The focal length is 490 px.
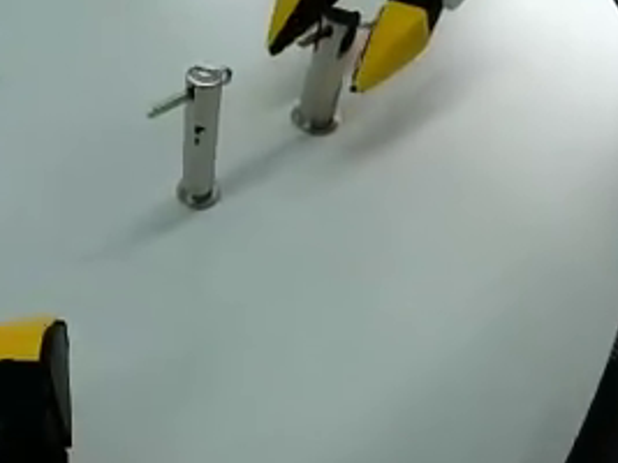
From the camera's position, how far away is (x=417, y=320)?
194mm

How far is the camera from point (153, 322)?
6.76 inches

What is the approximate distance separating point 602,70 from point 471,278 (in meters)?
0.342

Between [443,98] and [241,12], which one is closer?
[443,98]

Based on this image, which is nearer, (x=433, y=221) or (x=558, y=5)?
(x=433, y=221)

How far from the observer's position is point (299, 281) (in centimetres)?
19.7

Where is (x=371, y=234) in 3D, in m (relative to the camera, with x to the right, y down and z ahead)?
(0.028, 0.002, 0.219)

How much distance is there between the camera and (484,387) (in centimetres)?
17.8

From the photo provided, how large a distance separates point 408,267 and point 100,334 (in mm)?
129

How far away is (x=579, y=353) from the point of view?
0.633 feet

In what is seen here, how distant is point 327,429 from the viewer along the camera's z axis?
159mm

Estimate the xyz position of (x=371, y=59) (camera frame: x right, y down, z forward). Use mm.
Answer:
(29, -79, 213)

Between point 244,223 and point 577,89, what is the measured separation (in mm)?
322

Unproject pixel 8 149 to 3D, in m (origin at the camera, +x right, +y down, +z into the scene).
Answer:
(-0.147, -0.031, 0.204)

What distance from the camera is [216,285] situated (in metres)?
0.188

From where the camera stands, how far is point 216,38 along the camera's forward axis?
0.301 metres

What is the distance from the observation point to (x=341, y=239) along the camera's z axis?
0.215 m

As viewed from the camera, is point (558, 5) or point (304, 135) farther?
point (558, 5)

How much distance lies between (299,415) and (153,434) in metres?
0.049

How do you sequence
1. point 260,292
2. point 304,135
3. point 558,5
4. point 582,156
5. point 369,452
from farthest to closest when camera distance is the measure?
point 558,5
point 582,156
point 304,135
point 260,292
point 369,452

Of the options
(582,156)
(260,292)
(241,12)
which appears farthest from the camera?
(241,12)

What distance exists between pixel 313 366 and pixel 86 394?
0.263 ft

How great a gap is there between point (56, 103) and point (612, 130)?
38.9 cm
